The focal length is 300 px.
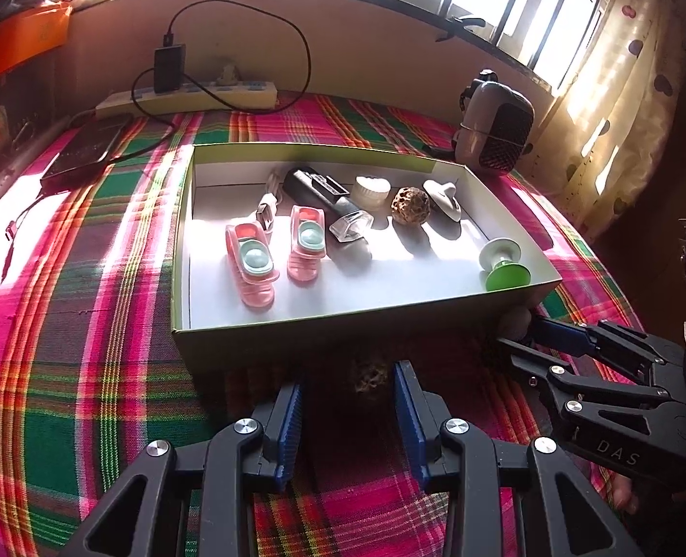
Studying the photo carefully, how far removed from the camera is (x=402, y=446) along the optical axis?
11.5 cm

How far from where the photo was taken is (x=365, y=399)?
110mm

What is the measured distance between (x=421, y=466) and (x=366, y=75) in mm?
563

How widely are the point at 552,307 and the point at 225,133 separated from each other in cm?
35.0

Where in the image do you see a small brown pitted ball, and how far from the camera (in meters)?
(370, 376), 0.112 meters

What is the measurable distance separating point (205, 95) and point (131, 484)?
401mm

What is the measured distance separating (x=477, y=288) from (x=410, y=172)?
11.8cm

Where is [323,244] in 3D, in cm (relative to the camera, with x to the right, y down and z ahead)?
(-1.0, -1.7, 15.2)

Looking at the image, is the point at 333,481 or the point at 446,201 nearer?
the point at 333,481

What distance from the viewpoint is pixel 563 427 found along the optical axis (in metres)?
0.082

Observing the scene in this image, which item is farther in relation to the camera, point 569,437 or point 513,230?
point 513,230

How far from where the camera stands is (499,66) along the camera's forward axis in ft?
1.500

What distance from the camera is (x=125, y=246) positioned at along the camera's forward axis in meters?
0.149

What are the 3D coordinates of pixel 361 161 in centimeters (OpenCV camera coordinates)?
(1.5, -9.4, 22.6)

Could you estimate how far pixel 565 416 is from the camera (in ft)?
0.269

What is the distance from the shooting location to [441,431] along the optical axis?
75 millimetres

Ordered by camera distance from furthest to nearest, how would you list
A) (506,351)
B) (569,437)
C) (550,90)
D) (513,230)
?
(550,90), (513,230), (506,351), (569,437)

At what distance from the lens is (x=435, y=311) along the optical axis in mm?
133
